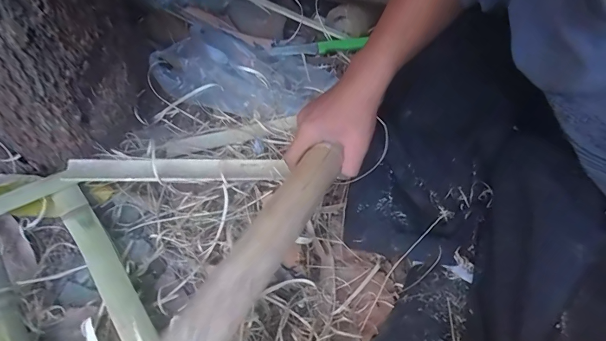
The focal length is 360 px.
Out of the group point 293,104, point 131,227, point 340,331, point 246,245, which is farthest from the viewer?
point 293,104

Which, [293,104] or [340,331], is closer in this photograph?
[340,331]

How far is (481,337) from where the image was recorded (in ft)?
0.94

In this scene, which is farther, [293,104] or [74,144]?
[293,104]

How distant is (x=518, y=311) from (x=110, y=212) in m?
0.41

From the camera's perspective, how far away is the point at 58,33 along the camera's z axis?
0.35m

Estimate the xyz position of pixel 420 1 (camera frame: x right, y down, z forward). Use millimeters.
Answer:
(124, -178, 382)

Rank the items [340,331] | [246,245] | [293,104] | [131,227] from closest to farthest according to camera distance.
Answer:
1. [246,245]
2. [340,331]
3. [131,227]
4. [293,104]

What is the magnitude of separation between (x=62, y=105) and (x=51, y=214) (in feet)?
0.42

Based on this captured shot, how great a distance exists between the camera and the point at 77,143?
1.431 feet

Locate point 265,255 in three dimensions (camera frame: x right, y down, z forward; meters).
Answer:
(-0.031, 0.070, 0.299)

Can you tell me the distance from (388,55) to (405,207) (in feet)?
0.57

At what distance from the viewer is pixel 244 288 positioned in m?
0.28

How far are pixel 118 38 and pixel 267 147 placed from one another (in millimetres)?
226

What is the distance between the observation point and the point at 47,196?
41.2 centimetres

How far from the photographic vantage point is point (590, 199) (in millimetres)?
312

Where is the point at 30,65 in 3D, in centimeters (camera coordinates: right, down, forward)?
(-26.4, -10.1, 35.1)

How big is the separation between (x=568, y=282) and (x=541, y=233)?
0.141ft

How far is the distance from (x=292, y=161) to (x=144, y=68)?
0.896 feet

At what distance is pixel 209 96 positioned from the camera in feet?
1.83

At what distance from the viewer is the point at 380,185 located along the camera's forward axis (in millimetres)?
468

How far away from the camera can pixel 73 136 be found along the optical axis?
426mm
